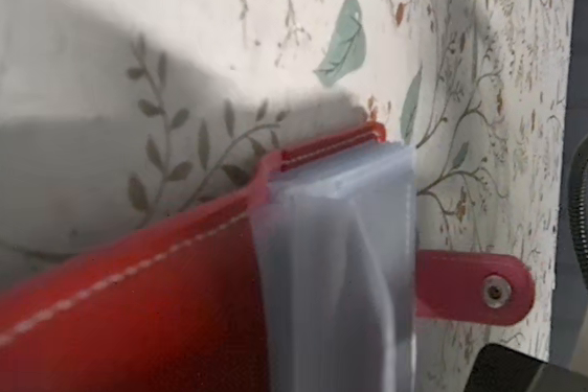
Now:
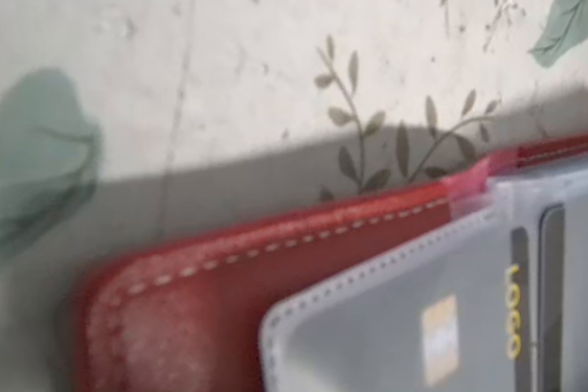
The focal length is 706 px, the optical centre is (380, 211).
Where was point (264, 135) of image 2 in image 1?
[79, 117]
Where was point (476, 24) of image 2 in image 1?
[269, 41]
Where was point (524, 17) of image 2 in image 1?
[310, 40]
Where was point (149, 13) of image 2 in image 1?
out of view
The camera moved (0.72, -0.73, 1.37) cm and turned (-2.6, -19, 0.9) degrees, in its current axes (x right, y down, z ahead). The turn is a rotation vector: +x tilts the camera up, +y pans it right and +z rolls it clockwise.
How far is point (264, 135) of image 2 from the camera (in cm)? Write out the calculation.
In image 1: (79, 117)
Lens distortion: small
Without the rotation = (79, 117) rotated by (2.6, 19, -0.9) degrees = (327, 95)
Shift in x = 327 - 264 = 63 px
Pixels from centre = 327 - 380 = -53 px
Depth = (focal length * move right - pixels from centre * move ahead) / shift = (706 * 0.72 - (-53) * 1.37) / 63 = (508.32 - (-72.61)) / 63 = 580.93 / 63 = 9.2 cm
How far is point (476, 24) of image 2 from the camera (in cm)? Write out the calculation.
In image 1: (269, 41)
Lens distortion: small, but non-square pixels can throw off triangulation
Estimated depth: about 13.2 cm
